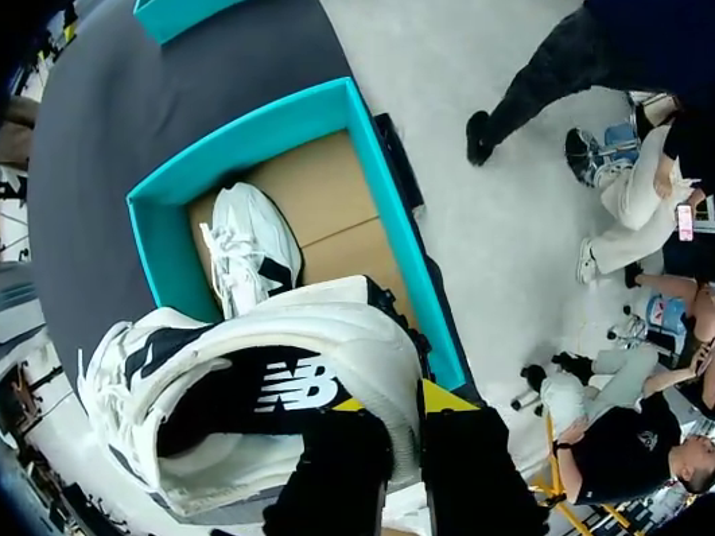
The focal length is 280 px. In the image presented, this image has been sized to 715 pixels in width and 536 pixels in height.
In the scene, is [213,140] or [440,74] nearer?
[213,140]

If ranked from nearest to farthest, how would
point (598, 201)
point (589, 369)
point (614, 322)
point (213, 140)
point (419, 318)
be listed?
1. point (213, 140)
2. point (419, 318)
3. point (589, 369)
4. point (598, 201)
5. point (614, 322)

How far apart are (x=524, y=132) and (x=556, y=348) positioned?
1.246m

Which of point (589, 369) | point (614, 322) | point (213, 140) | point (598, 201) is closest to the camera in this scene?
point (213, 140)

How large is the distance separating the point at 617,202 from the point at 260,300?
1340mm

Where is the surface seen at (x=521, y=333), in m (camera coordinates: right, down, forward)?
(0.852, 0.345, 1.275)

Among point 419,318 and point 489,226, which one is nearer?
point 419,318

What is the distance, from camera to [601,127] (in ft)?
3.838

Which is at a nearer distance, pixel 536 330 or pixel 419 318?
pixel 419 318

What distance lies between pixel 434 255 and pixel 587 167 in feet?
3.498

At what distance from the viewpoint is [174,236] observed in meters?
0.347

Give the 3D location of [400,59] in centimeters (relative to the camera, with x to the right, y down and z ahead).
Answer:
(16.0, -103.1, 111.3)

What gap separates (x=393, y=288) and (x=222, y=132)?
1.023 feet

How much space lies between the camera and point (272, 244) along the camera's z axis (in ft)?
1.141

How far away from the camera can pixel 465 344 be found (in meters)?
1.267

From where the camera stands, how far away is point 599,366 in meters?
0.943

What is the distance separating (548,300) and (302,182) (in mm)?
1438

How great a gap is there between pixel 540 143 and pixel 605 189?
0.430 metres

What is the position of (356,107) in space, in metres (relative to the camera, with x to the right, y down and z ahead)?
(-0.007, -0.163, 0.255)

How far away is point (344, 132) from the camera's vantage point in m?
0.385

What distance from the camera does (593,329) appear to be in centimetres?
131.0

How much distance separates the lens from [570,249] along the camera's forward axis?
1.241 metres

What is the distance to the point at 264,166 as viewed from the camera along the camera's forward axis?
1.274ft
